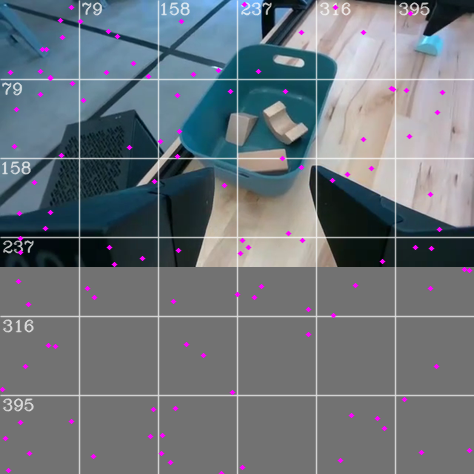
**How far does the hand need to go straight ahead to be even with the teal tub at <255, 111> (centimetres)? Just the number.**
27.7

